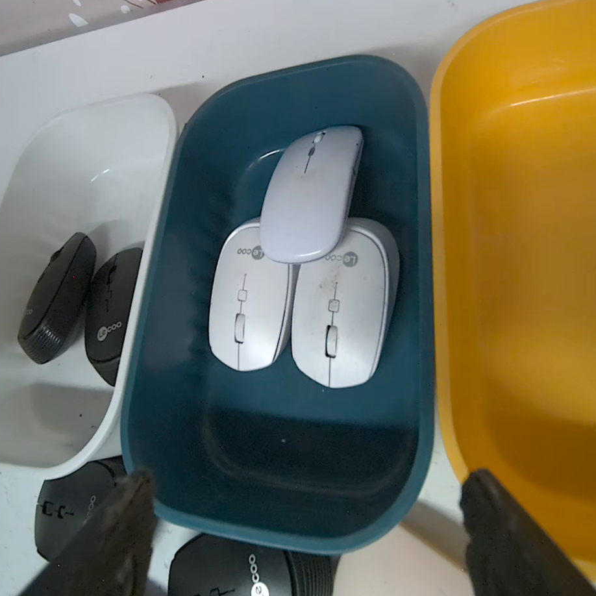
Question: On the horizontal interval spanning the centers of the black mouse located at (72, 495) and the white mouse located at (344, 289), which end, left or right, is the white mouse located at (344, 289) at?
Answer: Right

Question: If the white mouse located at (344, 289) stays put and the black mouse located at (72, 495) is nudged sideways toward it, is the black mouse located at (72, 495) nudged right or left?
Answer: Right

